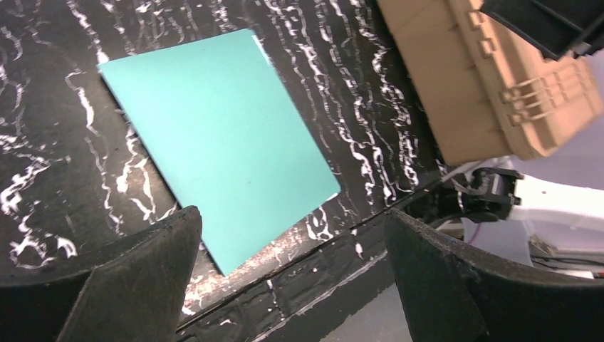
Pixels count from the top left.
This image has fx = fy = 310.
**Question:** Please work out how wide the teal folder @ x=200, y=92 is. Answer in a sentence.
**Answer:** It measures about 23.1 cm.

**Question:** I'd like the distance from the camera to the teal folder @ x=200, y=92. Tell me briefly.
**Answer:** Looks like 44.0 cm.

